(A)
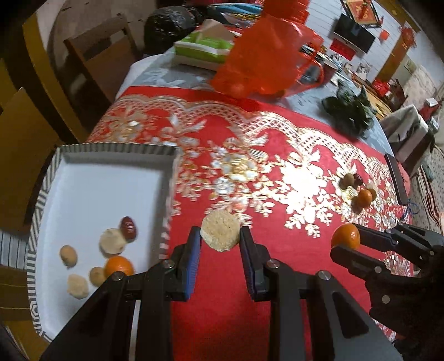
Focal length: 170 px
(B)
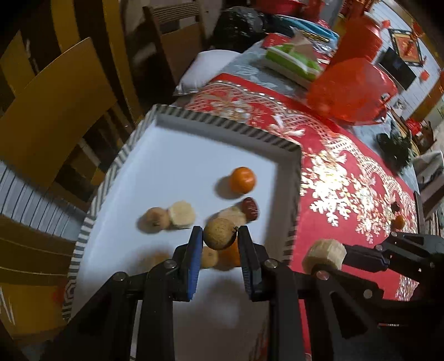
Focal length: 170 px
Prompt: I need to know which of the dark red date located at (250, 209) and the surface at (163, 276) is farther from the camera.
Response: dark red date located at (250, 209)

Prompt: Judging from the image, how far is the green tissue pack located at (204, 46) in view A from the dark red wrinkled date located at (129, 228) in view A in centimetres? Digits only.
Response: 41.1

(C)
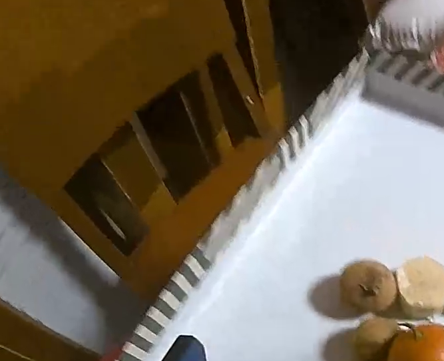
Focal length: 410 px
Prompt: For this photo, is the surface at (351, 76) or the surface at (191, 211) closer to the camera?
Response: surface at (351, 76)

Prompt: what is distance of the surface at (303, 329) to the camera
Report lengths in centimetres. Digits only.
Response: 19.3

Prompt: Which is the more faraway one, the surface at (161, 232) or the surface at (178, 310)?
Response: surface at (161, 232)

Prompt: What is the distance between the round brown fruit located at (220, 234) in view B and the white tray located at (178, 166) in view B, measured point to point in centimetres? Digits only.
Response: 13.6

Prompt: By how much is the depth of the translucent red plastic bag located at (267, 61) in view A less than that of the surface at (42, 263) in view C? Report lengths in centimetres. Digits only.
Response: 40.5

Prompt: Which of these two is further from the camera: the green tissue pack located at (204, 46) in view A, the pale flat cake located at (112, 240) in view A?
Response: green tissue pack

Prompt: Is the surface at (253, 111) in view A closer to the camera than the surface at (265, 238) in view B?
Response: no

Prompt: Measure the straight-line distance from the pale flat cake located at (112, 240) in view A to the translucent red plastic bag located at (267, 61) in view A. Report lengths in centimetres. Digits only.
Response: 34.7

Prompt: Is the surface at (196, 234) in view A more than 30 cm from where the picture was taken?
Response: no

